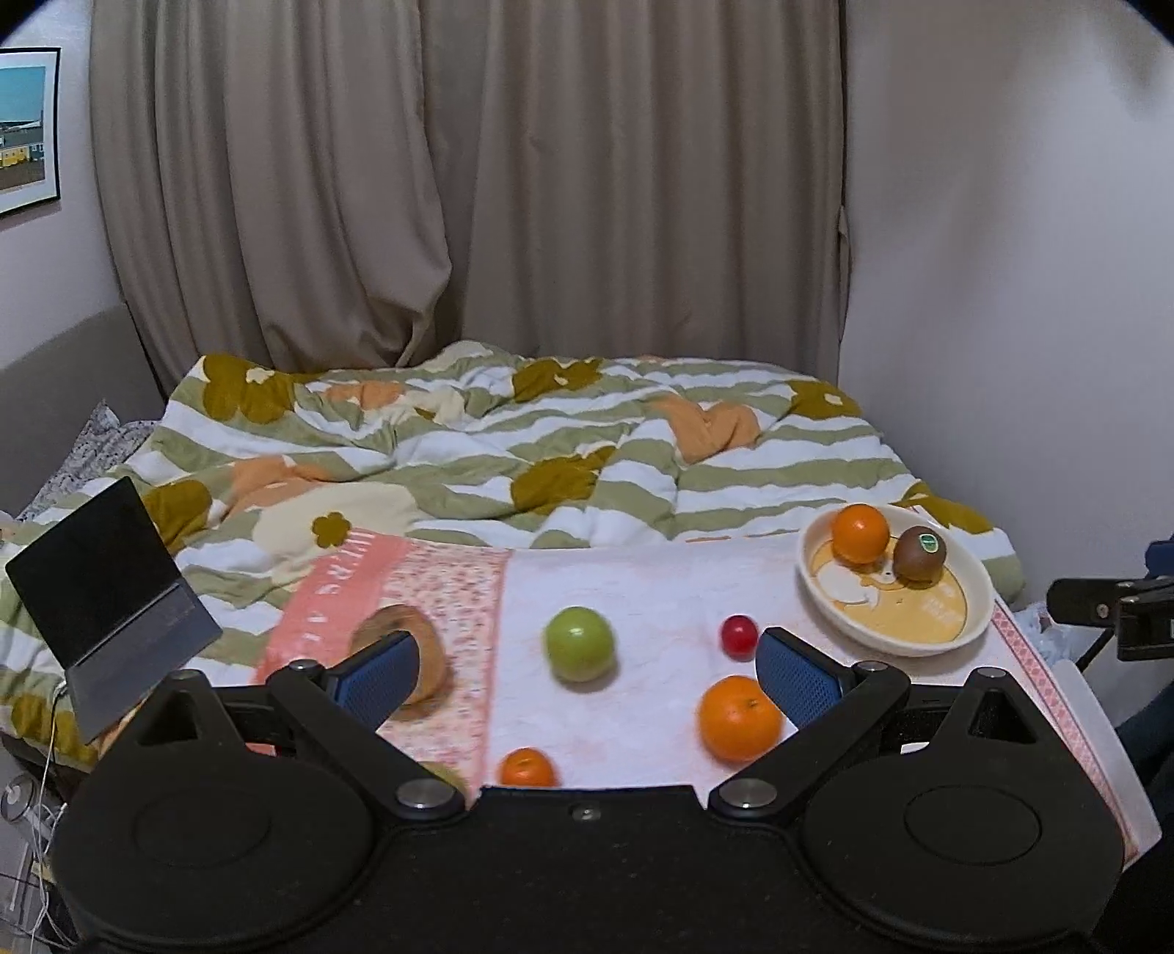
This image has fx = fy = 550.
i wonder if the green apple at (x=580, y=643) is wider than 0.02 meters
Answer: Yes
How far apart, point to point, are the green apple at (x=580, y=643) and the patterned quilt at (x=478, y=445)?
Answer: Approximately 0.703 meters
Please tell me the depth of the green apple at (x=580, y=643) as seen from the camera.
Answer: Approximately 0.373 meters
